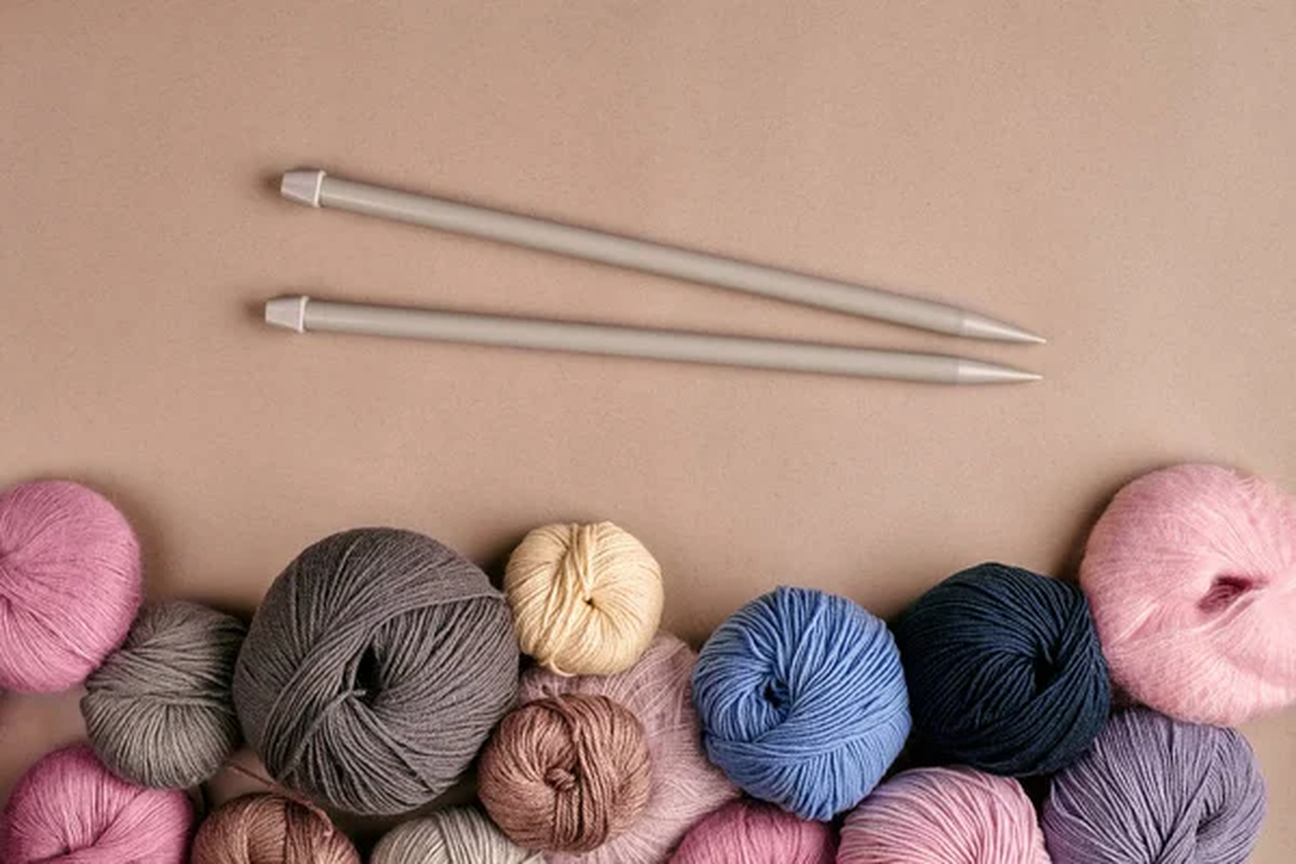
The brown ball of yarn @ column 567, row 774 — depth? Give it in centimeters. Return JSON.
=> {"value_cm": 81.5}
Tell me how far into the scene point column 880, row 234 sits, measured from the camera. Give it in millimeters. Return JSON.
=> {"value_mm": 854}
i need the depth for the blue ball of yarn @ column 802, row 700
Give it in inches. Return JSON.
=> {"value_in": 31.7}
